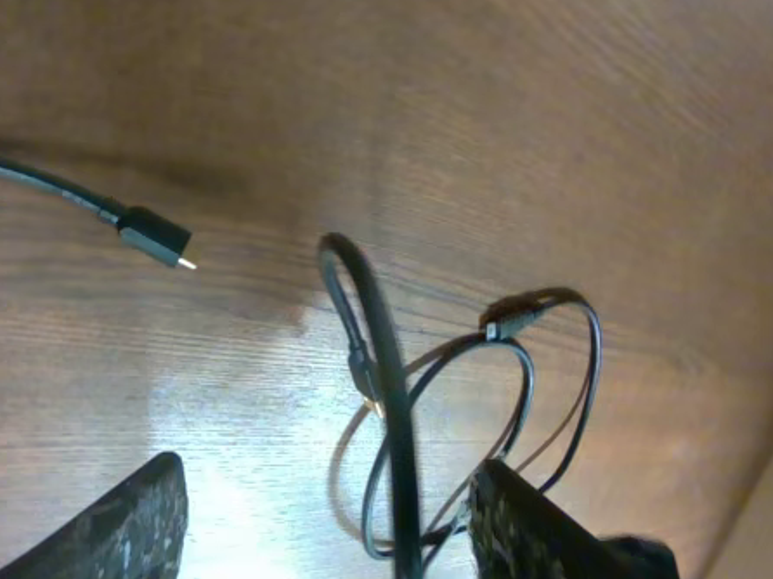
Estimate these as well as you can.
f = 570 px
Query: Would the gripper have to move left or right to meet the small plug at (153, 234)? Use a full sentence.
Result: Aligning the TCP with the small plug at (153, 234) requires a shift to the left.
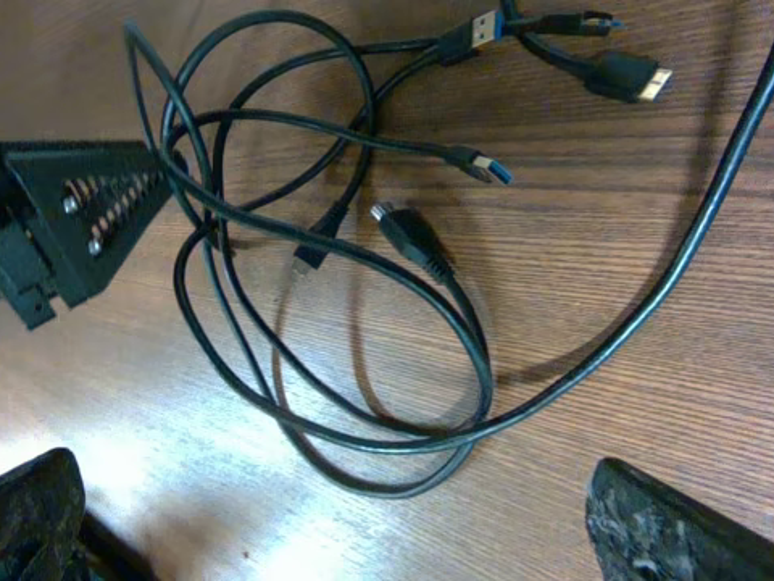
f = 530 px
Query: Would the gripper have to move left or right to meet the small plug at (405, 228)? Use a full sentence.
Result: Aligning the TCP with the small plug at (405, 228) requires a shift to the right.
